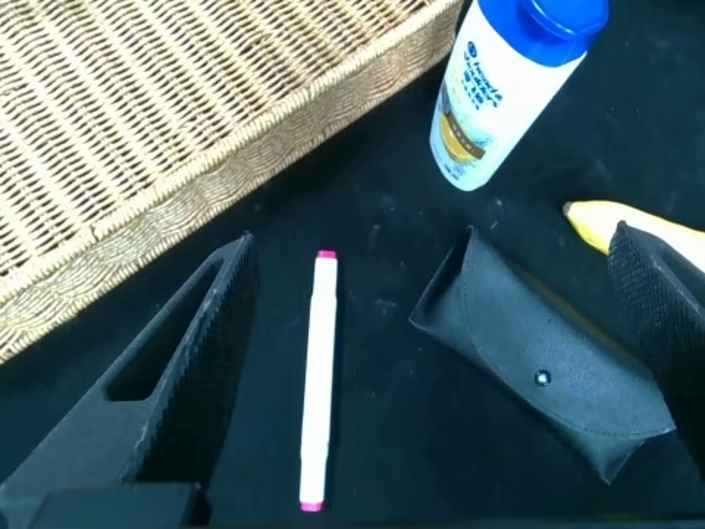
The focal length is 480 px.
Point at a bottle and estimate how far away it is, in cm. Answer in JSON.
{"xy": [525, 37], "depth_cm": 18.1}
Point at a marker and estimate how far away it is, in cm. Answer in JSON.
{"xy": [319, 373], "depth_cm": 28.7}
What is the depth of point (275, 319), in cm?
29.9
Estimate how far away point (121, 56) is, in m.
0.314
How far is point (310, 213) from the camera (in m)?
0.315
